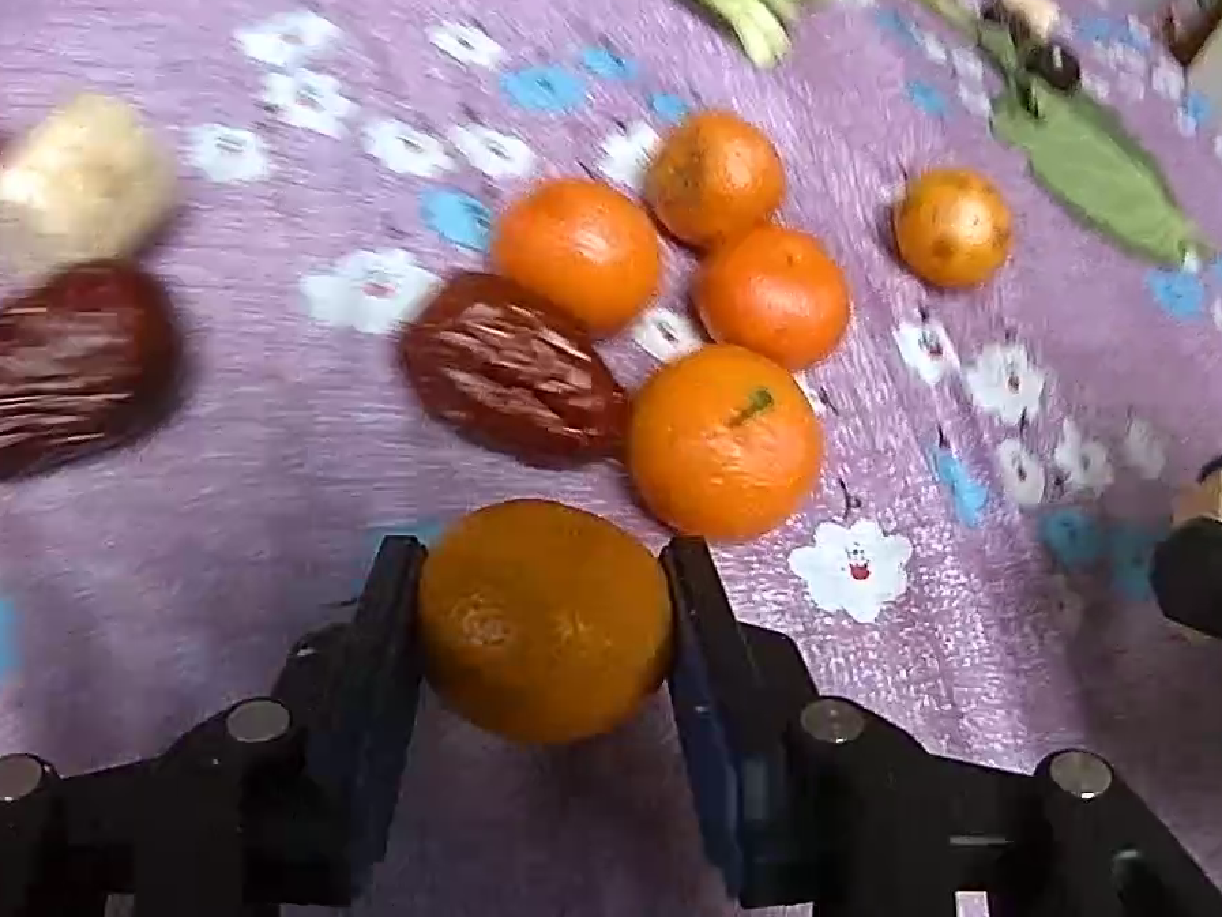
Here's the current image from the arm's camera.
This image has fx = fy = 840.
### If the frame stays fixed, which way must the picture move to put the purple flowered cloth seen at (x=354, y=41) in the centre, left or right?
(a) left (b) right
(b)

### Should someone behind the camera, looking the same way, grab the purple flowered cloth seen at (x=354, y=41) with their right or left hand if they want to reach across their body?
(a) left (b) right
(b)

